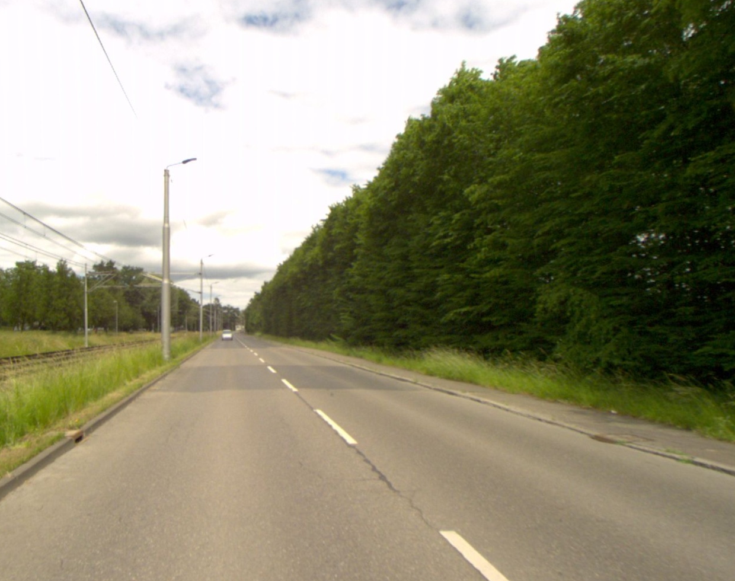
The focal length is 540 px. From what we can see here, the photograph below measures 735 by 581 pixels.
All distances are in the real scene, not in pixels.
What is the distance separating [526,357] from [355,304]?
70.8 ft

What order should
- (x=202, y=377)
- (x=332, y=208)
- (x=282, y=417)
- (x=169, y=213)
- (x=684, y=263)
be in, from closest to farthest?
(x=282, y=417)
(x=684, y=263)
(x=202, y=377)
(x=169, y=213)
(x=332, y=208)

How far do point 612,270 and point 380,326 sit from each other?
18.0 meters

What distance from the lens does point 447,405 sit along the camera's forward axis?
40.9 feet

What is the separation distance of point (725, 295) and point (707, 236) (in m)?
1.48

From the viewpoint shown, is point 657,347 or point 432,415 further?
point 657,347

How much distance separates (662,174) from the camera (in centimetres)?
1433

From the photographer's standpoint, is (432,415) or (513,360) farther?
(513,360)

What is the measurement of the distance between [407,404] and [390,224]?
19.4m

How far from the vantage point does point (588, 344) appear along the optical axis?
1708 centimetres

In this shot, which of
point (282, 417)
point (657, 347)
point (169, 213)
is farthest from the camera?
point (169, 213)

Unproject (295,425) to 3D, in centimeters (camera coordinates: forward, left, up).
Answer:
(910, 128, -231)

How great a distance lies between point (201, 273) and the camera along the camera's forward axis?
52464 millimetres

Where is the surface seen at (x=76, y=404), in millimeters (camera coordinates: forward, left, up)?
(8522, 5154, -2001)

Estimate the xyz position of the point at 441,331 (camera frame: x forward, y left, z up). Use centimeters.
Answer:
(2570, -291, -192)

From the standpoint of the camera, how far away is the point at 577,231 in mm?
17719

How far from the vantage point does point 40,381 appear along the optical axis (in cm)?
751

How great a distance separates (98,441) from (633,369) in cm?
1261

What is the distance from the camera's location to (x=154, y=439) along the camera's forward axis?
7643 millimetres

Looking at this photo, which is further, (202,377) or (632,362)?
(202,377)

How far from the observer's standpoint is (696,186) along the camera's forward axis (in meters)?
13.5

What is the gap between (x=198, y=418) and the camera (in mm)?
9435

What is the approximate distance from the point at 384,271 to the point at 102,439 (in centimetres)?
2579
